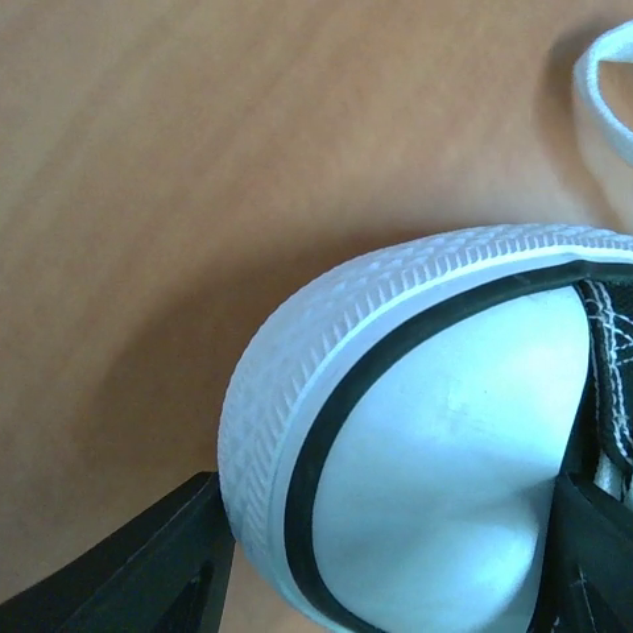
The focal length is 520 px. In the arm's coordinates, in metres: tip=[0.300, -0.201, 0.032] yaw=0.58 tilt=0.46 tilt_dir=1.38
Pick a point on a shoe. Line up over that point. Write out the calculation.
Shoe: at (410, 402)
Spot straight below the gripper: (390, 505)
Gap right in the picture ≈ -0.004 m
Gap up in the picture ≈ 0.024 m
Picture right, in the arm's axes = (cos(yaw), sin(yaw)) = (cos(0.58), sin(0.58)) = (0.836, 0.548)
Picture up, in the arm's axes = (-sin(yaw), cos(yaw)) = (-0.548, 0.836)
Move = gap right × picture right + gap up × picture up = -0.004 × (0.836, 0.548) + 0.024 × (-0.548, 0.836) = (-0.016, 0.018) m
Goal = tip + move = (0.300, -0.201) + (-0.016, 0.018) = (0.284, -0.183) m
Distance to move = √((-0.016)² + 0.018²) = 0.024 m
Lined up before moving (within 0.02 m)? 0.024 ≥ 0.02, so no
